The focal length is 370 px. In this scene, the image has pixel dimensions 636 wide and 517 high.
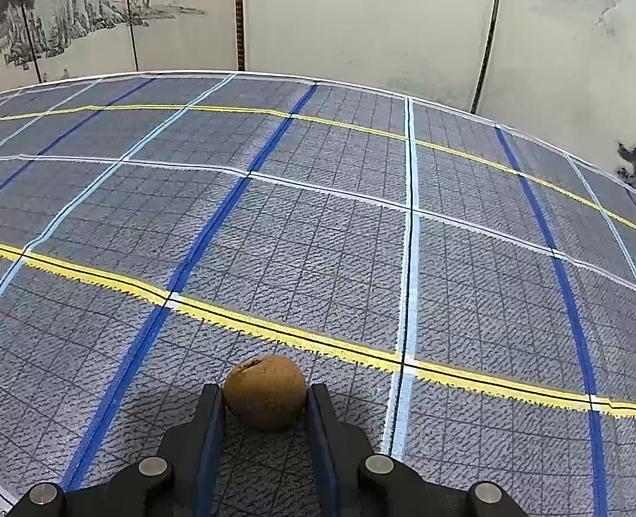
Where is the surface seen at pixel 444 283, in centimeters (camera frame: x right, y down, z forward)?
(6.3, 1.1, 17.6)

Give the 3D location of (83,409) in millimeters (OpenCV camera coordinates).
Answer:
(-86, 55, 107)

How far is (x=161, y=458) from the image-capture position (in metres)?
0.069

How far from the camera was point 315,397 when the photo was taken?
0.345 ft

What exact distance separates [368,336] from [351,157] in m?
0.152

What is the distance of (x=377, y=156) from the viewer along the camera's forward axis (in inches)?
10.40

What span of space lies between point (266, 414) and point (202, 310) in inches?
2.38

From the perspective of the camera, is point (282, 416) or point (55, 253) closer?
point (282, 416)

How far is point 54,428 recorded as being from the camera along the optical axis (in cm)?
9.9

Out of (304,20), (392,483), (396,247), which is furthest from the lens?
(304,20)

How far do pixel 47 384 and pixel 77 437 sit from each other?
0.029m

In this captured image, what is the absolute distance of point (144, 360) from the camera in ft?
0.417

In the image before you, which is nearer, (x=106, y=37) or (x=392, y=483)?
(x=392, y=483)

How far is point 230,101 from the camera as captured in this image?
1.084ft

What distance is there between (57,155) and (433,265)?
0.299m

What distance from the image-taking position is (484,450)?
0.378 feet

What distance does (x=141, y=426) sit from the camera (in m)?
0.108

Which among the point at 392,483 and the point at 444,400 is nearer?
the point at 392,483

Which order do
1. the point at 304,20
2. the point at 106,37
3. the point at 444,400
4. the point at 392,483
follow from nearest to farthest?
the point at 392,483 → the point at 444,400 → the point at 304,20 → the point at 106,37

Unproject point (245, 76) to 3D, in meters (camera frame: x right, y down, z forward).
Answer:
(-0.078, -0.219, 0.396)

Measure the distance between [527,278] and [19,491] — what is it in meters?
0.261

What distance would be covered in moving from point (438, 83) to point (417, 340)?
66.5 centimetres

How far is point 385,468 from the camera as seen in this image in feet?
0.236
